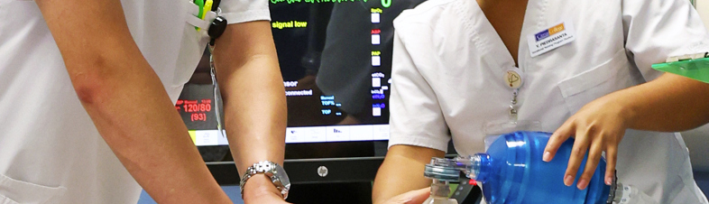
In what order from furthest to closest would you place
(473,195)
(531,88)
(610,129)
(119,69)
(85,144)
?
(473,195)
(531,88)
(610,129)
(85,144)
(119,69)

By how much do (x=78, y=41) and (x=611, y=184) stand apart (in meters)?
0.82

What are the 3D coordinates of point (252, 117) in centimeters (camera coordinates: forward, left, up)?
(137, 13, -2)

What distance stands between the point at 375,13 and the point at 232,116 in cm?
114

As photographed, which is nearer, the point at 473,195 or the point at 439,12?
the point at 439,12

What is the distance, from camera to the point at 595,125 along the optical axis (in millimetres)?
1533

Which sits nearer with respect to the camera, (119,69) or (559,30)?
(119,69)

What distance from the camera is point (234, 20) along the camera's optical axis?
144 centimetres

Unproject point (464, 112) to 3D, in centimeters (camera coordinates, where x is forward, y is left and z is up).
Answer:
(186, -19, -2)

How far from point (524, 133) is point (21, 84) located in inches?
29.9

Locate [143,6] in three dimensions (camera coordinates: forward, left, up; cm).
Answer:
(126, 25, 11)

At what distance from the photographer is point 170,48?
52.5 inches

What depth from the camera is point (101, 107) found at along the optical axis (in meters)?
1.06

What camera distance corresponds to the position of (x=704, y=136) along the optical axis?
2511 millimetres

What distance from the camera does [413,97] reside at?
6.17 ft

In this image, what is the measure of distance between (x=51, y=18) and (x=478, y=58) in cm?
95

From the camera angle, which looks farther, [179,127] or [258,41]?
[258,41]

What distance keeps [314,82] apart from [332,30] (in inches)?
5.1

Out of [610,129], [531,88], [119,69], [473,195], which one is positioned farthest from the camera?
[473,195]

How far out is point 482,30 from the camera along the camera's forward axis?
1853 millimetres

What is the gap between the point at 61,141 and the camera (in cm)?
121

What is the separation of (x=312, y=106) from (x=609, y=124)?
3.49ft

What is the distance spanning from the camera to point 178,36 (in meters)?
1.33
